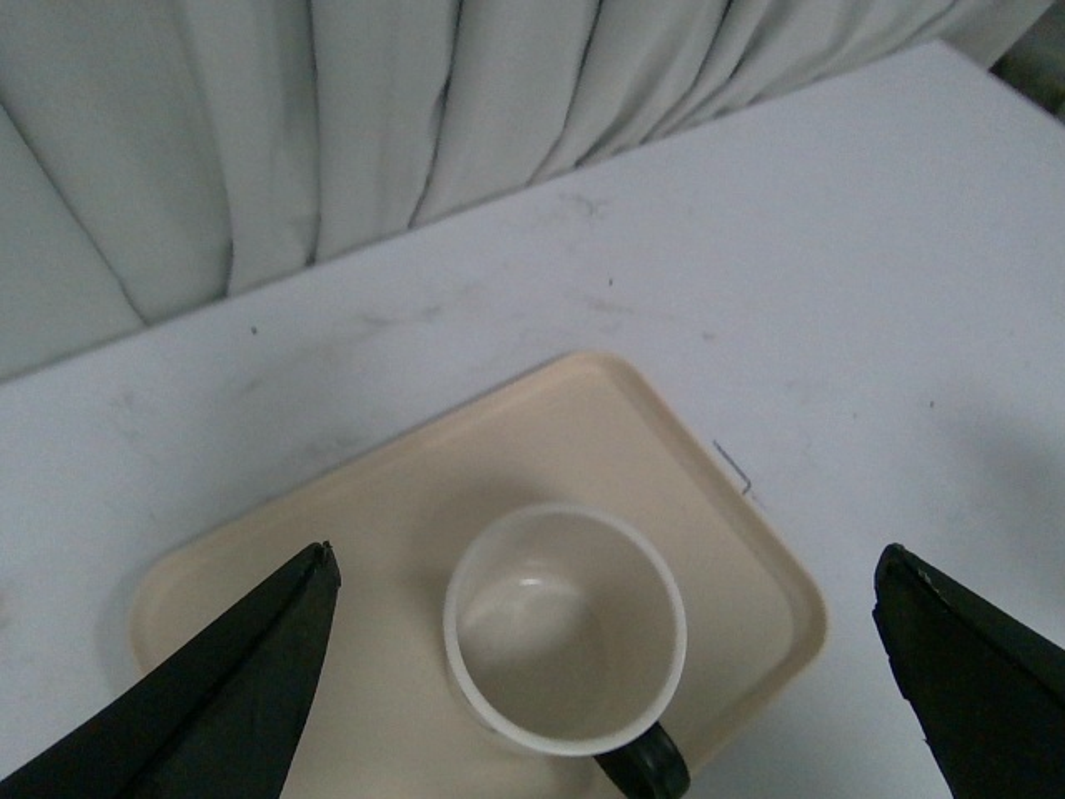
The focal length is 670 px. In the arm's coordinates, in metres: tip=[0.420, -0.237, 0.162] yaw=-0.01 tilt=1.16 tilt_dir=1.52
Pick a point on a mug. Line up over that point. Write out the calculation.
Mug: at (563, 608)
Going straight down, the gripper lands at: (497, 746)
Gap right in the image ≈ 0.036 m
Gap up in the image ≈ 0.075 m
Image right, in the arm's axes = (cos(yaw), sin(yaw)) = (cos(-0.01), sin(-0.01)) = (1.000, -0.010)
Image up, in the arm's axes = (-sin(yaw), cos(yaw)) = (0.010, 1.000)
Move = gap right * image right + gap up * image up = 0.036 * (1.000, -0.010) + 0.075 * (0.010, 1.000) = (0.037, 0.075) m
Target = tip + move = (0.420, -0.237) + (0.037, 0.075) = (0.457, -0.162) m
Length of the move = sqrt(0.037^2 + 0.075^2) = 0.084 m
Already lined up (within 0.02 m)? 0.084 >= 0.02, so no
